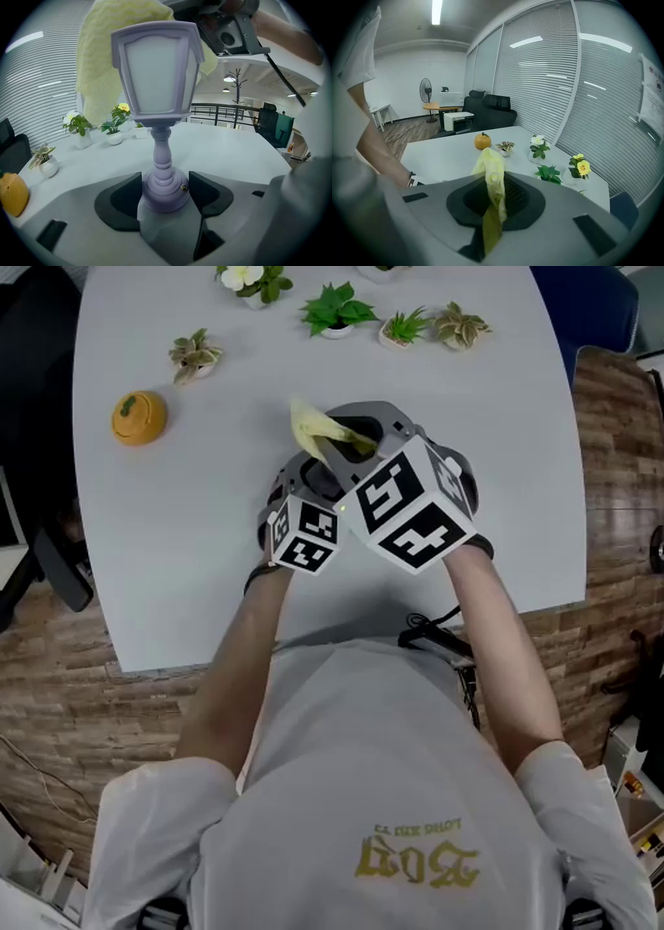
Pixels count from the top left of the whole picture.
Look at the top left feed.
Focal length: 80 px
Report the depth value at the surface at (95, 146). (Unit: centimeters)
23.6 cm

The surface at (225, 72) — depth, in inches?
93.5 in

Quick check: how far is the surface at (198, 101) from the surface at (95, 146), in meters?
4.208 m

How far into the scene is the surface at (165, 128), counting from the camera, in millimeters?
62 mm

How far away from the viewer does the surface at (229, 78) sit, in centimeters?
236.5 cm

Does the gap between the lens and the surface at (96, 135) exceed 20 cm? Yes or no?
yes

